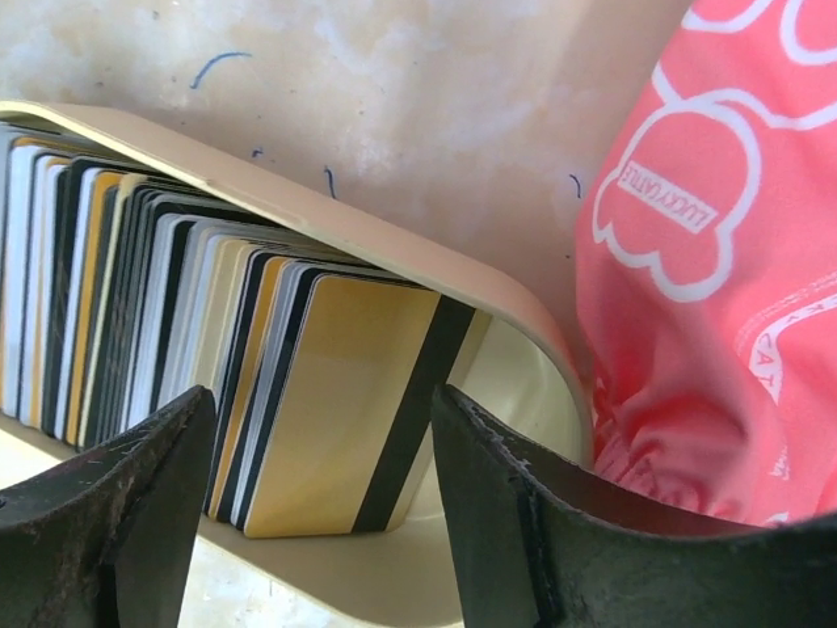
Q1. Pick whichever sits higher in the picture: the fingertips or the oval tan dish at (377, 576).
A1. The fingertips are higher in the picture.

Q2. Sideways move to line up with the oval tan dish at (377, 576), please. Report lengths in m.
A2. That's 0.016 m right.

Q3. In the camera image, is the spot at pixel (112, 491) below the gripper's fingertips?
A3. Yes.

